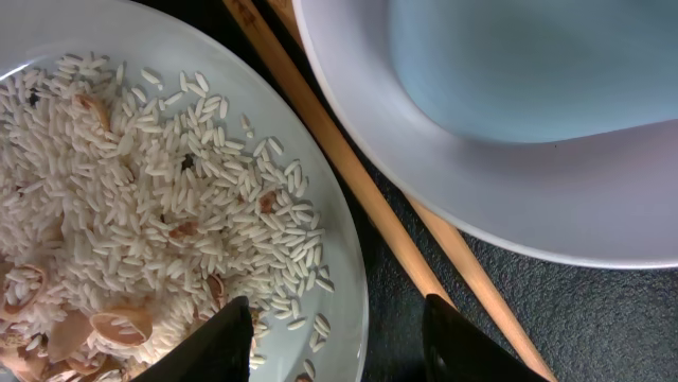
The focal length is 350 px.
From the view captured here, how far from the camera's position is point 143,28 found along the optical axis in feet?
0.36

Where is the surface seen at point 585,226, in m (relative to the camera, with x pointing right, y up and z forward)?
(0.051, -0.007, 0.070)

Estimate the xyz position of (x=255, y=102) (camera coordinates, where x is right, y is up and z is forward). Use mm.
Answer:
(-27, 29, 111)

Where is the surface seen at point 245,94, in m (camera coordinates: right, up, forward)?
(-0.031, 0.031, 0.111)

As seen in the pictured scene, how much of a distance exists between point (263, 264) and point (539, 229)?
85 mm

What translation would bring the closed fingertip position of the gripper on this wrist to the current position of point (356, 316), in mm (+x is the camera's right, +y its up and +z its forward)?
(7, -9, 23)

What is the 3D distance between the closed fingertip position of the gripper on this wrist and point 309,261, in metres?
0.03

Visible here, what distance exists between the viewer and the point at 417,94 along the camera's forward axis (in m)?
0.11

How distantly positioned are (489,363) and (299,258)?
0.233 ft

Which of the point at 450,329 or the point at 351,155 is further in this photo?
the point at 351,155

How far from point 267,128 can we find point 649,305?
0.447ft

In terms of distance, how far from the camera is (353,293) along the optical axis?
0.383 ft

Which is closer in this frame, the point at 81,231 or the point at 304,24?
the point at 304,24

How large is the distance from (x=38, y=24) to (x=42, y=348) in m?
0.11

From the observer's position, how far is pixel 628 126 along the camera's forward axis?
97mm

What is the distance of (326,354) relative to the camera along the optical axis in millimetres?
124

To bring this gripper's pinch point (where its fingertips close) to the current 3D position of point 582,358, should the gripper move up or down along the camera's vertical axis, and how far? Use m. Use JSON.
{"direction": "down", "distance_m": 0.023}

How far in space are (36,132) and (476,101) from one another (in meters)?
0.15

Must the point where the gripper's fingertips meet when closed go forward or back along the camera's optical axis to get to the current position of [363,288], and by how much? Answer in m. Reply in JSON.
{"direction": "forward", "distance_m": 0.021}

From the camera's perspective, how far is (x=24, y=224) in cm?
11.5

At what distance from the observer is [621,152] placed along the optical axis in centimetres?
8.8

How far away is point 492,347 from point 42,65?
15.8cm

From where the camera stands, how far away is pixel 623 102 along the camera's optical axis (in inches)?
3.81

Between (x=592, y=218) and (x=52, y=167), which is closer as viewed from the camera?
(x=592, y=218)

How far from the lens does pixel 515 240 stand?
66 millimetres
